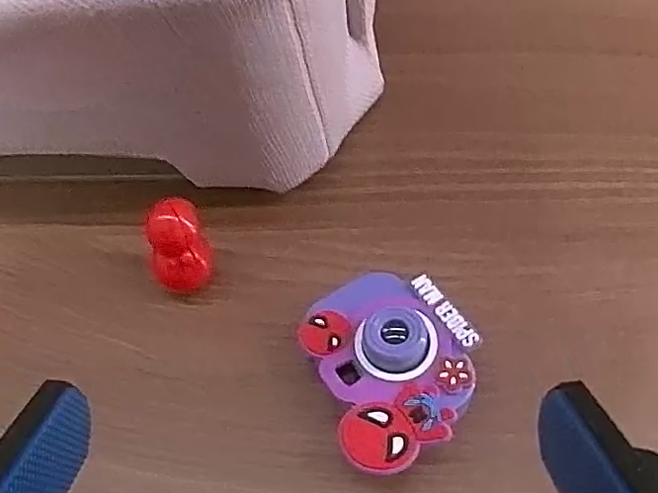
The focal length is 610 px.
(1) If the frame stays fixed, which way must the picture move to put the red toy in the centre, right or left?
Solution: right
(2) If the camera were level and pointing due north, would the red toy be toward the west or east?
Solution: west
